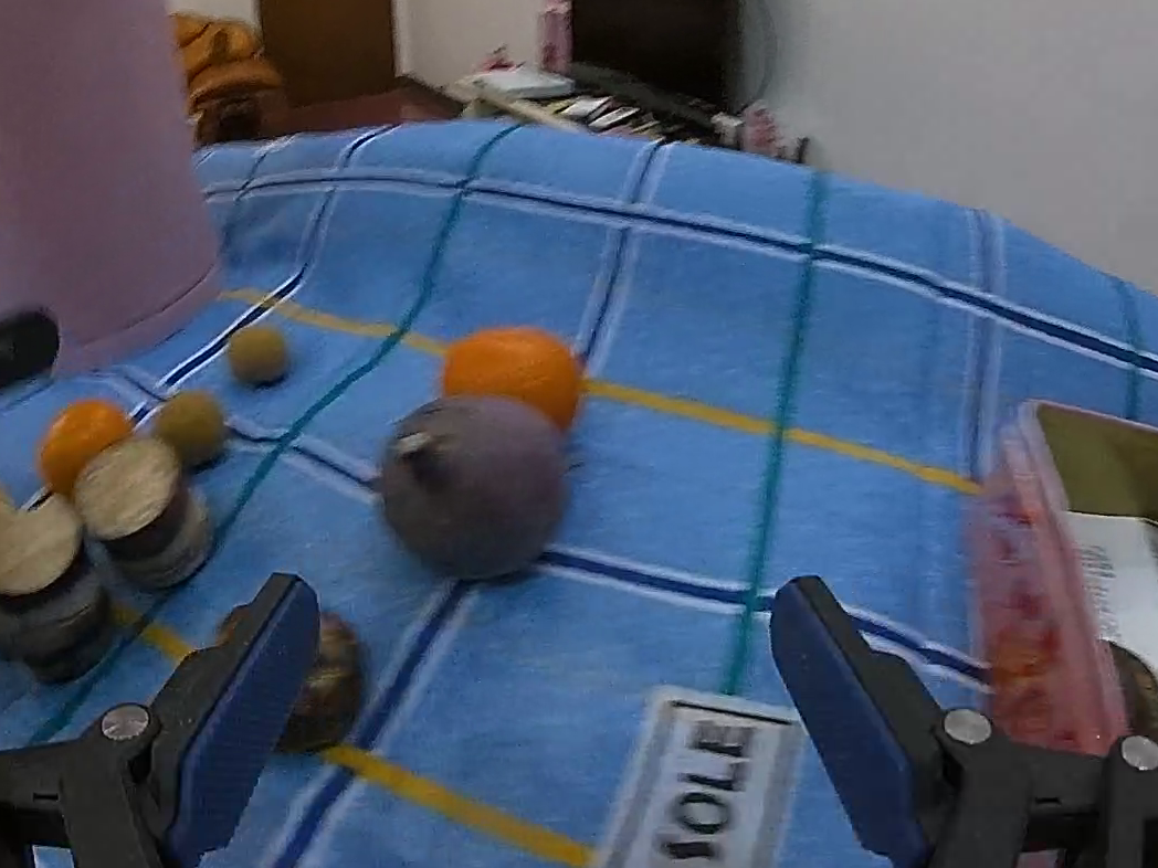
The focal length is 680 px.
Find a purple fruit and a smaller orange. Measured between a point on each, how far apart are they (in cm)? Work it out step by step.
Purple fruit: at (469, 485), depth ≈ 16.0 cm
Smaller orange: at (530, 364), depth ≈ 21.0 cm
Gap in the image plane ≈ 3.4 cm
Depth gap = 21.0 - 16.0 = 5.0 cm
Total distance = sqrt(gap in the image plane^2 + depth gap^2) = sqrt(3.4^2 + 5.0^2) = 6.0 cm
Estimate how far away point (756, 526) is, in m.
0.195
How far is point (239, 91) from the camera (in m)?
2.706
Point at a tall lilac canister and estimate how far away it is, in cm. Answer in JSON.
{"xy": [51, 61], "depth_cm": 19.4}
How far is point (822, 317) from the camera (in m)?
0.247
